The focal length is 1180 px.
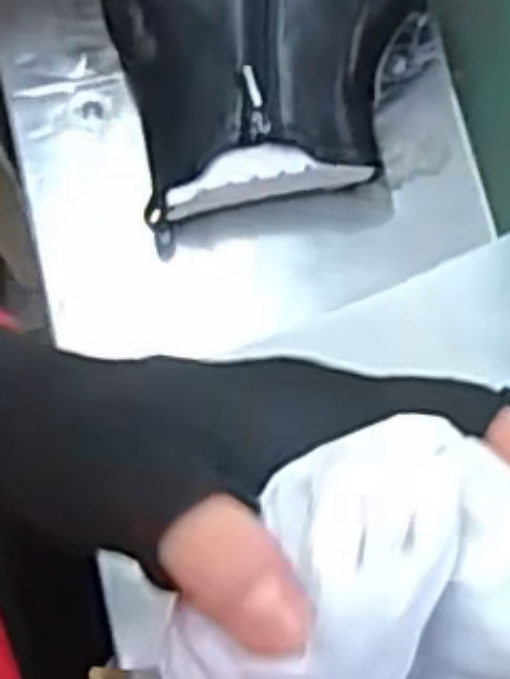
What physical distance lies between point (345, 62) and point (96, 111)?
0.142 m

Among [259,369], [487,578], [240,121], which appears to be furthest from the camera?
[240,121]

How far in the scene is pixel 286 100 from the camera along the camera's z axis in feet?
1.891

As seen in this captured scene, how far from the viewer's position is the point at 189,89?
0.583m

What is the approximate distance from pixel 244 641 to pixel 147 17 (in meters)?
0.425

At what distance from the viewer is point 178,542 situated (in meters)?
0.240

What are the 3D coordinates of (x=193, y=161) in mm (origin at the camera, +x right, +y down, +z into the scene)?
(-29, -85, 581)

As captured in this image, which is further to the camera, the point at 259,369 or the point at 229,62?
the point at 229,62

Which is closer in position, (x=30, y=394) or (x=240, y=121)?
(x=30, y=394)

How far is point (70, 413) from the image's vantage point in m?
0.308

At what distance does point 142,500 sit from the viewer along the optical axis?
0.311 meters

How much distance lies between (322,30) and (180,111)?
0.078 m

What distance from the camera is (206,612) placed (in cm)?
24.3

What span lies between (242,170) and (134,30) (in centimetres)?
9.1

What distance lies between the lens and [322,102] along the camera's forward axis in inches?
22.71

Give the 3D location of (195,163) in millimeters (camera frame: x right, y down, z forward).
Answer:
(-28, -84, 581)

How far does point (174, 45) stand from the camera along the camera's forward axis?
589mm

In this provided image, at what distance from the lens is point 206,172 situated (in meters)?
0.580

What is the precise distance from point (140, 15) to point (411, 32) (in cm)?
14.5

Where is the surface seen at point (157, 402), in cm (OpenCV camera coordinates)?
(-2.5, 1.6, 30.1)

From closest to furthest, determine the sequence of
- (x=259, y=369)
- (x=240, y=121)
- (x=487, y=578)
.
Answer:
(x=487, y=578) < (x=259, y=369) < (x=240, y=121)

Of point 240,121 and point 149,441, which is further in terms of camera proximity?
point 240,121

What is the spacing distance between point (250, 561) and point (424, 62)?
457 mm
